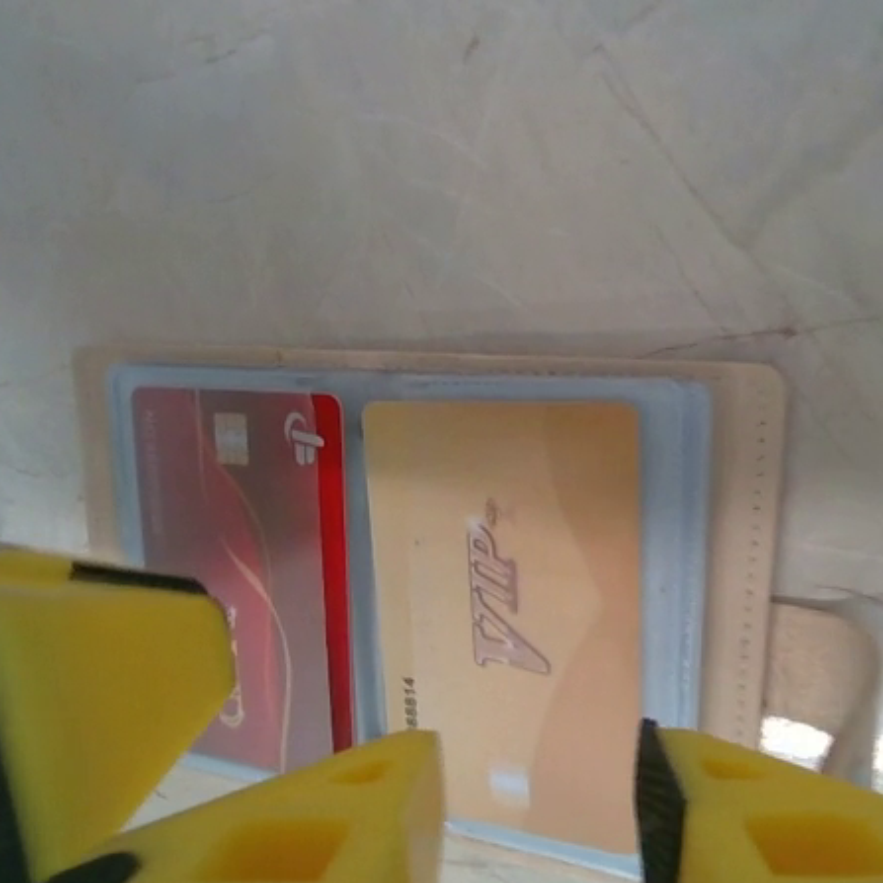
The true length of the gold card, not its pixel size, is 84 mm.
